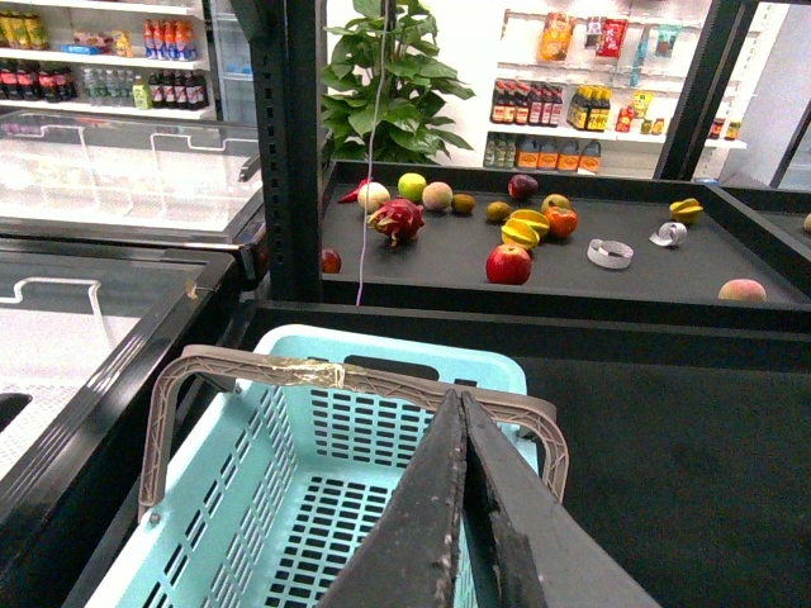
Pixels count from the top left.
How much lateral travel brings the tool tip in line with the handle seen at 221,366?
It's 13.5 cm left.
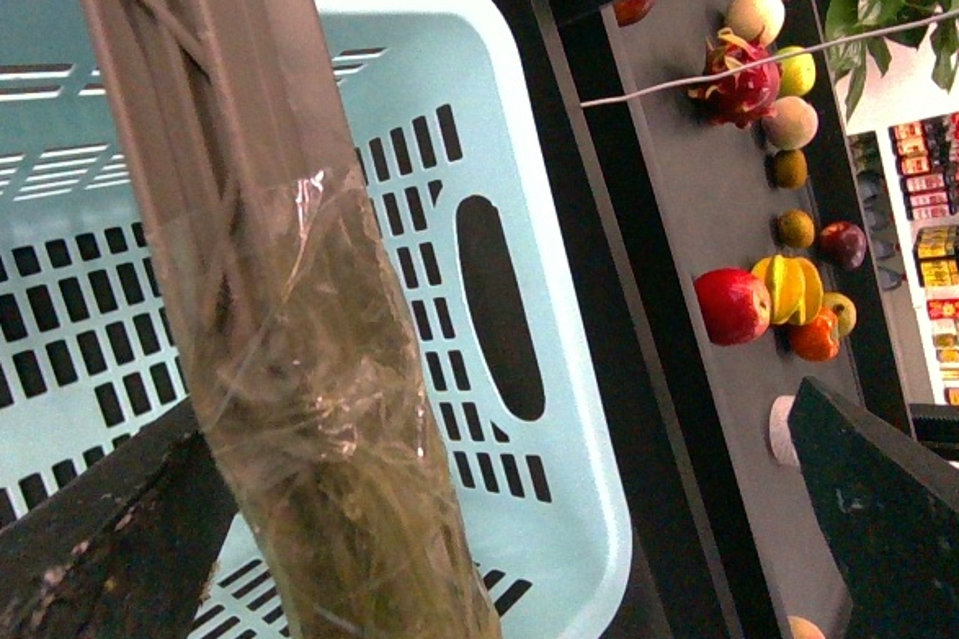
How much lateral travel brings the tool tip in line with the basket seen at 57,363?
It's 20.3 cm left.
